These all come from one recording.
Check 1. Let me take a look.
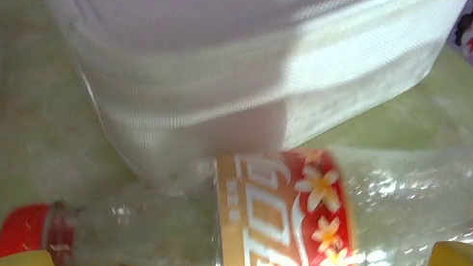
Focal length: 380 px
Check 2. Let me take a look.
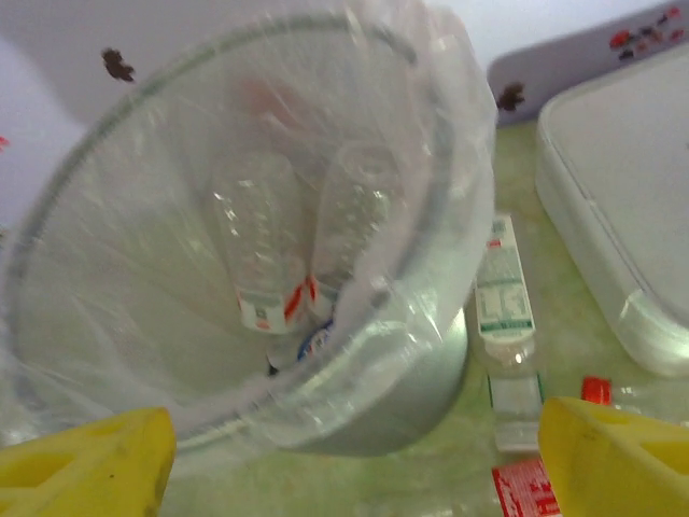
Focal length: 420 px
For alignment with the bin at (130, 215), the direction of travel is left.
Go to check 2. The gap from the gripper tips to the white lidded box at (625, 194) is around 0.33 meters.
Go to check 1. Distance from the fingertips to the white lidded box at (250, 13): 0.09 meters.
